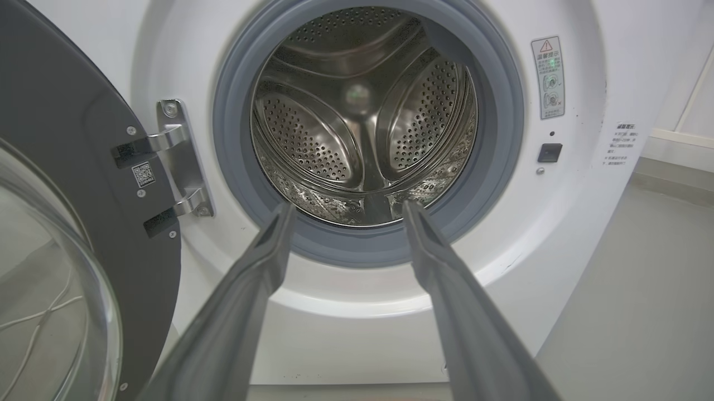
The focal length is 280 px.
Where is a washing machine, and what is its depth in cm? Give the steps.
Location: (207, 110)
Endpoints: (54, 199), (618, 199)
Span in the image = 618 - 54 = 564 px
Actual span ~ 55.3 cm
Distance from the camera = focal length * actual span / span in the image = 280 * 55.3 / 564 = 27.5 cm
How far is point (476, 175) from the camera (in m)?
0.348
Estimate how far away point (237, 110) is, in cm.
28.7
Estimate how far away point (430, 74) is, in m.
0.627
